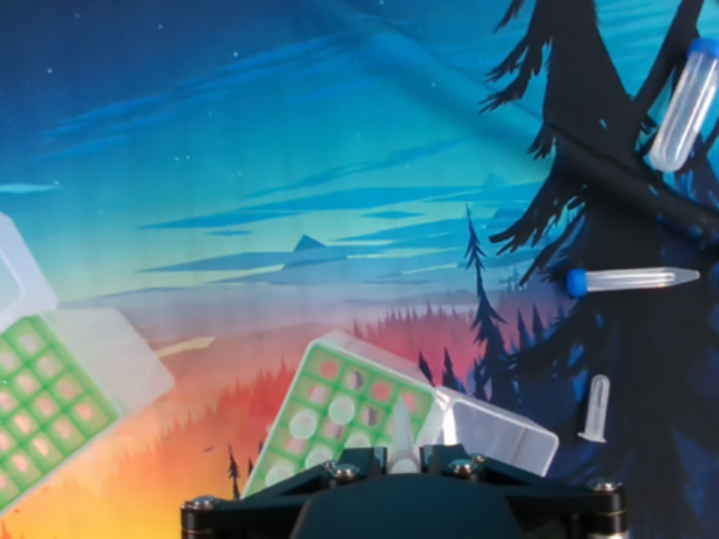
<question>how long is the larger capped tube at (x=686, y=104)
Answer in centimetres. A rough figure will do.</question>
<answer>11 centimetres</answer>
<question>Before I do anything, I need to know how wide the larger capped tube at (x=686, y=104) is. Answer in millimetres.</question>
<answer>30 millimetres</answer>
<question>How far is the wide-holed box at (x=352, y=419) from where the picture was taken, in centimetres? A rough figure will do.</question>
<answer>41 centimetres</answer>
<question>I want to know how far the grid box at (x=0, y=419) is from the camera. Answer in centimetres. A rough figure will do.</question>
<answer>41 centimetres</answer>
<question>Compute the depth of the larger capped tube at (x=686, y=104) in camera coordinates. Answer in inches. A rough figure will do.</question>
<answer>21 inches</answer>
